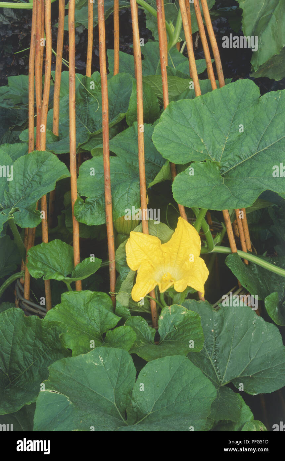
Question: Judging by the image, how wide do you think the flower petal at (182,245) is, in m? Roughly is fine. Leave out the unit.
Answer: 0.06

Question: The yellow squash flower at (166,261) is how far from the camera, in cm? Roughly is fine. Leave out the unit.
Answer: 112

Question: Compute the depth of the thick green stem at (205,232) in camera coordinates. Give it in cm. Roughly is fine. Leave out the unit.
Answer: 116

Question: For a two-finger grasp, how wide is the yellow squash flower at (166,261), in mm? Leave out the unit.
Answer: 133

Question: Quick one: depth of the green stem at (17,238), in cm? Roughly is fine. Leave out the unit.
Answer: 124

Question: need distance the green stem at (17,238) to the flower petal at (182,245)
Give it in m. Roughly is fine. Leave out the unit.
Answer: 0.36

